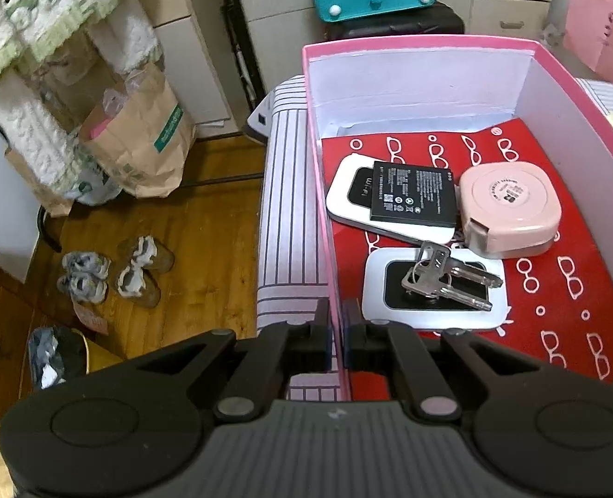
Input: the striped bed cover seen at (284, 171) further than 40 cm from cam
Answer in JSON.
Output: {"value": false}
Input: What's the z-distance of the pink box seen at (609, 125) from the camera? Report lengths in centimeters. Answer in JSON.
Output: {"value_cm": 15.6}
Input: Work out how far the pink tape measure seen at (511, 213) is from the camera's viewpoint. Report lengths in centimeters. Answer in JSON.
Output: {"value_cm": 20.0}
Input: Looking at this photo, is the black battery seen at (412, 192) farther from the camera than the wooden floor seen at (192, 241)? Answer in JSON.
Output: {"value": false}
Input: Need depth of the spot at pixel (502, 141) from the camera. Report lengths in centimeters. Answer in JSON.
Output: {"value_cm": 26.9}
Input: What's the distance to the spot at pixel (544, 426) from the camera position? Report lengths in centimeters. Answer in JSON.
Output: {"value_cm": 4.7}
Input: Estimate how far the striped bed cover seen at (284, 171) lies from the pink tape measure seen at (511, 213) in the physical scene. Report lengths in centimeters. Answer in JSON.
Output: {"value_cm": 19.9}
